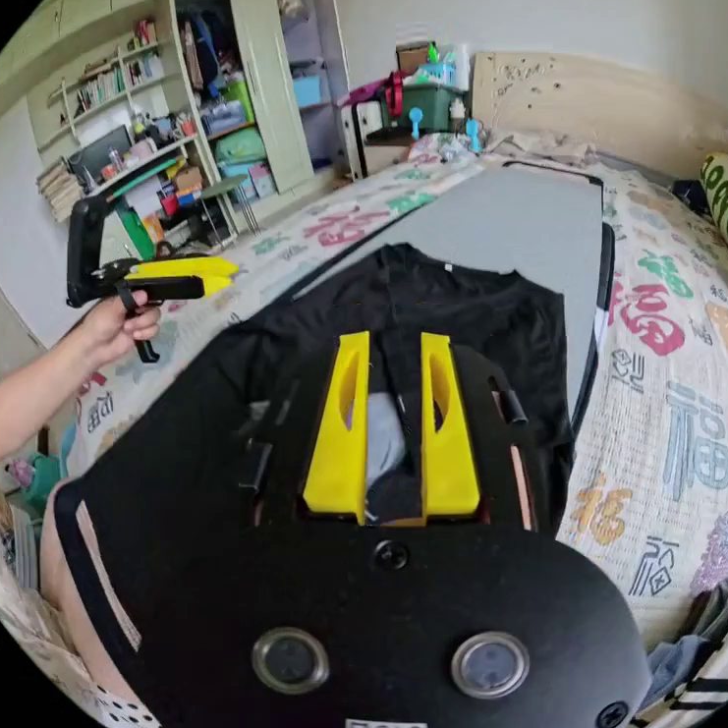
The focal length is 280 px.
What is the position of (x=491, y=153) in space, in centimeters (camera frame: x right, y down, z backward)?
(81.1, -137.4, -136.7)

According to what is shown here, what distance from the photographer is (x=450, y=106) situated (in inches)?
62.38

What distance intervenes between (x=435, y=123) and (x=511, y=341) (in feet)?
7.51

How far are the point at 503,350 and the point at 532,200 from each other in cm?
79.2

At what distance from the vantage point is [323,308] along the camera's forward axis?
587 millimetres

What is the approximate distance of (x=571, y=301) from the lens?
456 mm

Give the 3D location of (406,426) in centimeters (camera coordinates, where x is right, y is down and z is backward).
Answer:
(5.8, 8.9, -38.3)

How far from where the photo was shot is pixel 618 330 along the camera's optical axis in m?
0.41

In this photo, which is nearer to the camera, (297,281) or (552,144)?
(297,281)

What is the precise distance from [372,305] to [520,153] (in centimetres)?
171.4

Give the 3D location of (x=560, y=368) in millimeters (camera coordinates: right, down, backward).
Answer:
(307, 12, -368)

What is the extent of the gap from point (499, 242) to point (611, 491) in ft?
2.07

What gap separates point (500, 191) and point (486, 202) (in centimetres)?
17.2

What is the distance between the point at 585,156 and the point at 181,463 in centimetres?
246.0

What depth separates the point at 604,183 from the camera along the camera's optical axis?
91.2cm

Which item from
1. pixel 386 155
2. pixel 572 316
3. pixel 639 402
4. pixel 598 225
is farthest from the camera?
pixel 386 155

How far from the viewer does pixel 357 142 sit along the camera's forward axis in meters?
2.13

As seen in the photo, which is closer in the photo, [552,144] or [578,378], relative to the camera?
[578,378]

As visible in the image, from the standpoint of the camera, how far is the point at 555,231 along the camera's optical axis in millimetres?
634

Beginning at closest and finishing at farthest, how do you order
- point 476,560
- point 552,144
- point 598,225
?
point 476,560, point 598,225, point 552,144

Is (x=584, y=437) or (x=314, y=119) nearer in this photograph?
(x=584, y=437)

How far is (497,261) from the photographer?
0.58 meters

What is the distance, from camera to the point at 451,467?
68 mm
